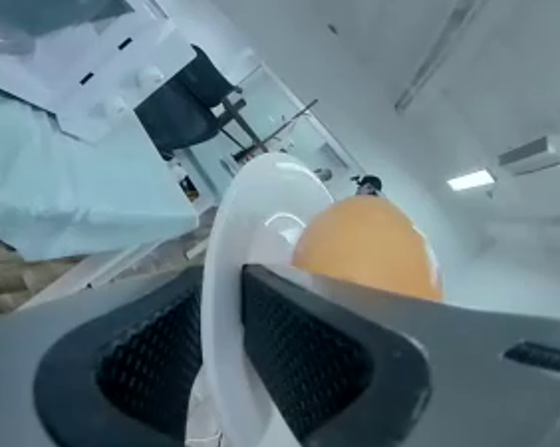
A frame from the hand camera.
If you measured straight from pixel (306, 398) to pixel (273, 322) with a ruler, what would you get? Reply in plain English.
I get 1.0 in.
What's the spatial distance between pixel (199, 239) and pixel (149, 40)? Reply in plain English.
They're about 93.2 in apart.
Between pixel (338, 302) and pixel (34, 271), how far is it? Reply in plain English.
Best guess: 51.4 in.
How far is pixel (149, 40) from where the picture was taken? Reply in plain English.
13.5 in from the camera.
